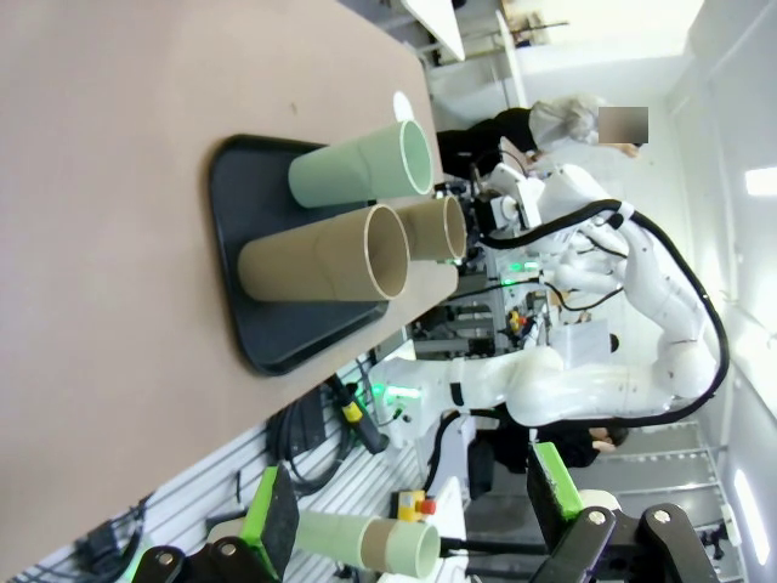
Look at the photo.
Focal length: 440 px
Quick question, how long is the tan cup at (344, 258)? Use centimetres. 17.1cm
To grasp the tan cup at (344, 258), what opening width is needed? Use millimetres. 72mm
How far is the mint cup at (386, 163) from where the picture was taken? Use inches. 17.5in
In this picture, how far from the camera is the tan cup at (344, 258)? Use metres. 0.361m
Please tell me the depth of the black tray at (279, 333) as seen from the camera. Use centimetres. 48.9cm
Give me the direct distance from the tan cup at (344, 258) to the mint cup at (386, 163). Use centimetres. 14.0cm
